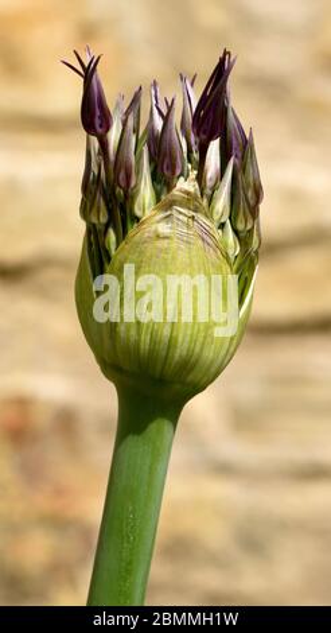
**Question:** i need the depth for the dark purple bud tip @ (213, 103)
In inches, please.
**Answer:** 9.7

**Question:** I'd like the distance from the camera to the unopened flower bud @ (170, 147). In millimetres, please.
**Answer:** 246

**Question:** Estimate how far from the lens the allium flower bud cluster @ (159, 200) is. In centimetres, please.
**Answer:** 24.8

